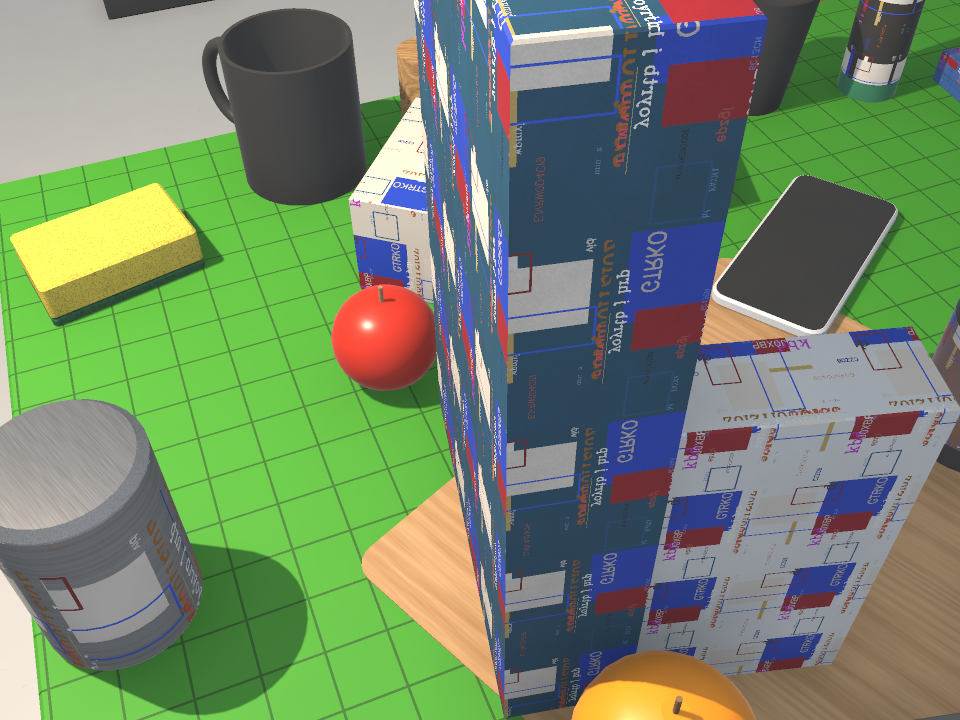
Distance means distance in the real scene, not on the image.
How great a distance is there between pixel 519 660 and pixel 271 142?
1.322 feet

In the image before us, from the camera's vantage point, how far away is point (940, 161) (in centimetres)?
72.0

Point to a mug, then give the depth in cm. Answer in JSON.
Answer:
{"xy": [291, 109], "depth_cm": 63.9}

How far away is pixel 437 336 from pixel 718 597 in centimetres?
19.7

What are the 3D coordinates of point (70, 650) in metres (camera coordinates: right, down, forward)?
(-0.181, 0.129, 0.439)

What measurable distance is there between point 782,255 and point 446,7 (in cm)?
39.8

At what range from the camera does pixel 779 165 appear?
71.9 centimetres

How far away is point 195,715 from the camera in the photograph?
17.24 inches

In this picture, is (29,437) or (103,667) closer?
(29,437)

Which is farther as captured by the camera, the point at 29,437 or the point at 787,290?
the point at 787,290

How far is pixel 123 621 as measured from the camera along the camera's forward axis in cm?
42.6

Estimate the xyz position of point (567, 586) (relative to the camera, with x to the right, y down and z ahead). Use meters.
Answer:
(0.032, 0.083, 0.362)

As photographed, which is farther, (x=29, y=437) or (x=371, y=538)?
(x=371, y=538)

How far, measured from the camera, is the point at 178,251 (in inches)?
24.74

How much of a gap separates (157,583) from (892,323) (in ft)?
1.460

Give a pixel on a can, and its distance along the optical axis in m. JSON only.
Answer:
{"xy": [94, 534], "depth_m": 0.384}

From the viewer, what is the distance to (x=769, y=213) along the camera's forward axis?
0.666 metres

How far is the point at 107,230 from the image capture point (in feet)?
2.057

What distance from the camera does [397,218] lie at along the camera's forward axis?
580 millimetres
